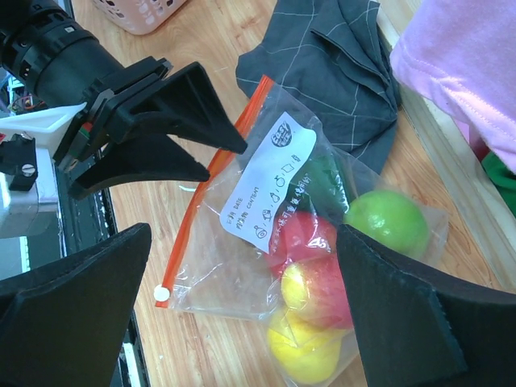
### Does the grey cloth at (321, 50) lie more than 0.67 m away from the gripper's fingertips in a direct line?
(a) No
(b) Yes
a

### Which way — right or left — should the gripper move to line up with the red fruit at (307, 237)?
(a) right
(b) left
a

### Toward the grey cloth at (321, 50) in the image: is the red fruit at (307, 237) moved up or down?
(a) down
(b) up
b

### Would a 0.051 m advance along the gripper axis leave the fingertips short of the level of the red fruit at (307, 237)?
(a) Yes
(b) No
a

